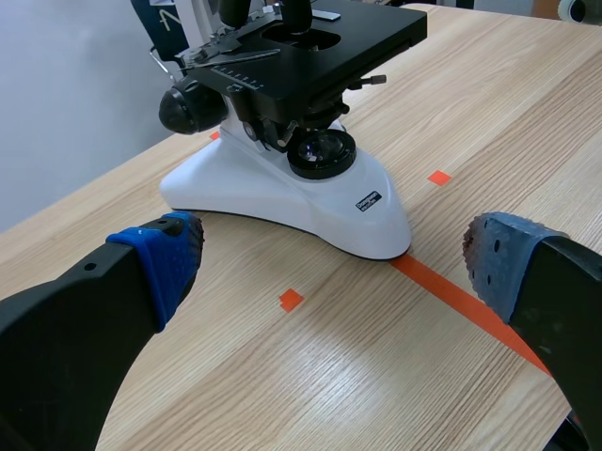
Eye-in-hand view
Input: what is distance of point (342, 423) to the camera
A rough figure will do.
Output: 10 inches
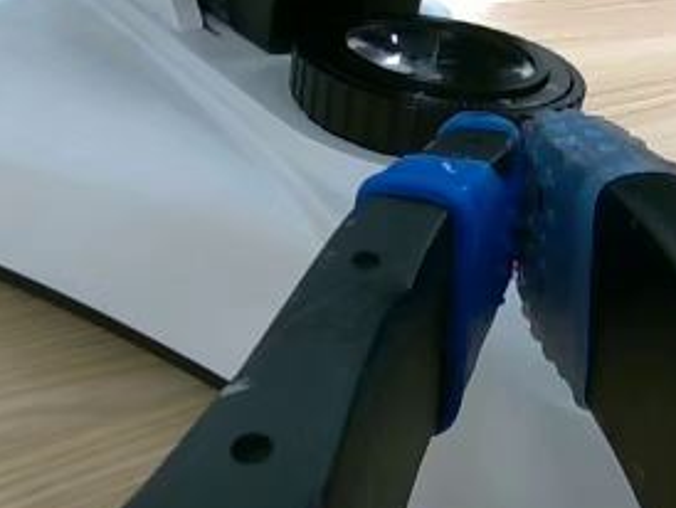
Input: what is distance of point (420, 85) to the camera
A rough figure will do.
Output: 7 inches
